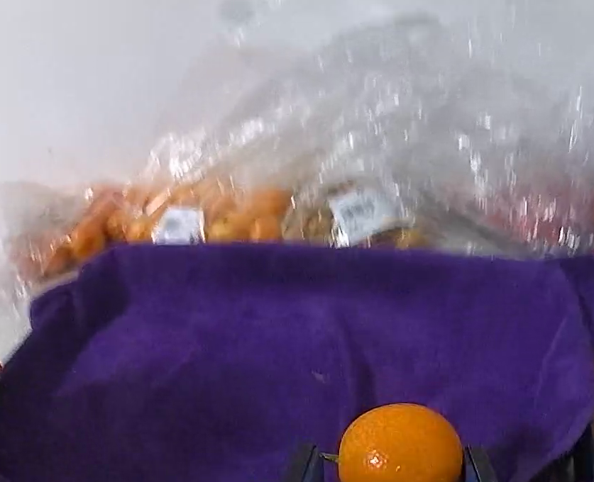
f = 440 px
Out of the spot at pixel [89, 356] and the spot at pixel [309, 356], the one further from the camera is the spot at pixel [89, 356].
The distance separating the spot at pixel [583, 356] and the spot at pixel [334, 47] is roughly 311 mm.
In the real scene, the spot at pixel [309, 356] and the spot at pixel [142, 288] are separated by 155 mm, point to point.
